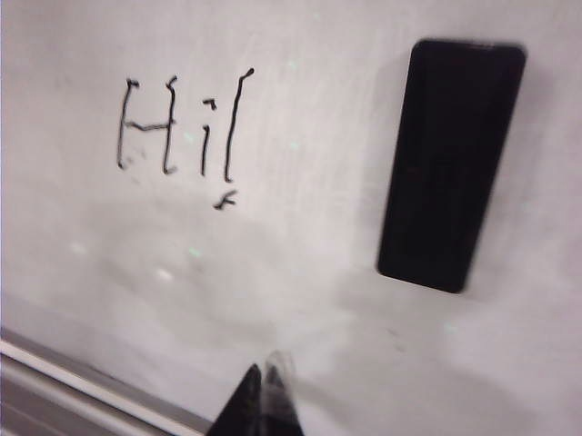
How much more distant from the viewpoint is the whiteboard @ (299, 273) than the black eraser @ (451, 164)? I'd say 84 mm.
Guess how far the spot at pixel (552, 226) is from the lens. Roughly 221 mm from the viewpoint.
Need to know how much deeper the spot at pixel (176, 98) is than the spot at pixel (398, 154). The spot at pixel (176, 98) sits 54 mm further back.
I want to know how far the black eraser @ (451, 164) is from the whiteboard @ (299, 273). They're about 129 mm apart.
